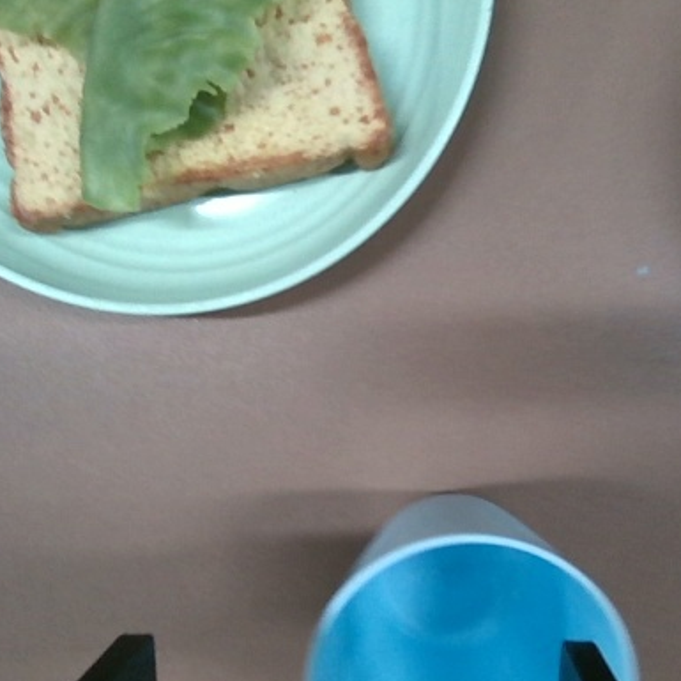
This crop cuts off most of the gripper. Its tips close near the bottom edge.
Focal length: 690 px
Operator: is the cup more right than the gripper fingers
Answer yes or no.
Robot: Yes.
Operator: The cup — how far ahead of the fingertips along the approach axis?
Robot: ~6.5 centimeters.
